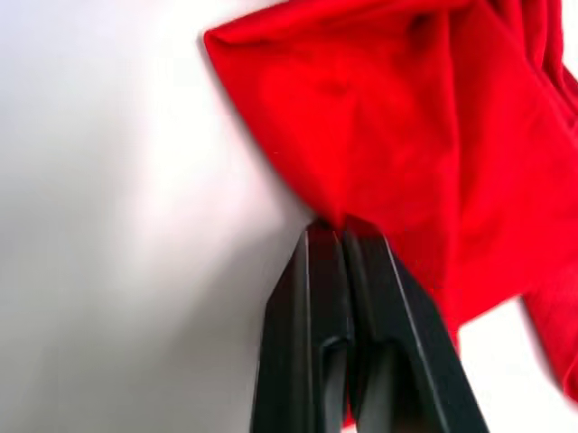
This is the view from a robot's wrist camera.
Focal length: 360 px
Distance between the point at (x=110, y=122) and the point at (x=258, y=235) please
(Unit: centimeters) 4.5 cm.
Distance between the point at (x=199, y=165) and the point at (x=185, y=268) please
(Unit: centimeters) 2.6 cm.
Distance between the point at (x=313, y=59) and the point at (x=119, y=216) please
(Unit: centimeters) 7.3 cm.
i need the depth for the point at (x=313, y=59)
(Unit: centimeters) 10.9 cm.
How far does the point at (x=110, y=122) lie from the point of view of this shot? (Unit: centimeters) 8.2 cm.
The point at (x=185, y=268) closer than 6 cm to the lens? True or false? False.
